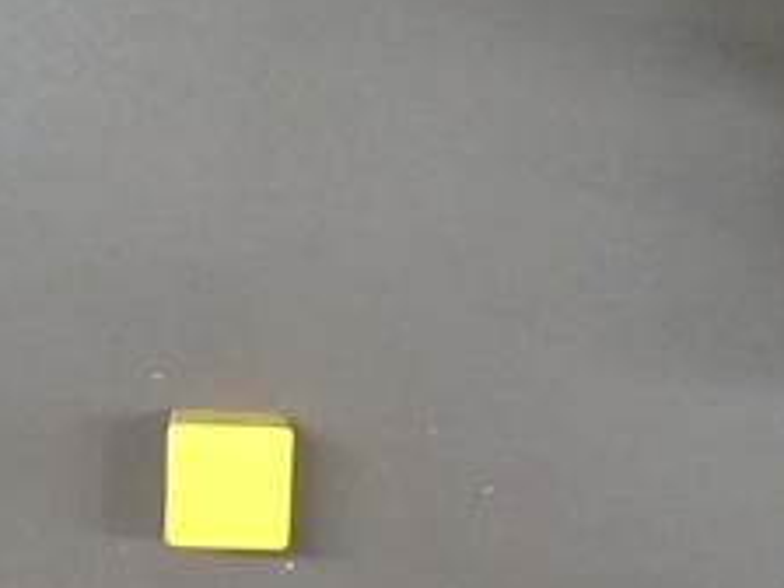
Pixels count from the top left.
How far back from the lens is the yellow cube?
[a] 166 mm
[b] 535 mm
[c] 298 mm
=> b
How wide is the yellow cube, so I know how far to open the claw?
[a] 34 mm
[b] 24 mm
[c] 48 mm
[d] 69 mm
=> c
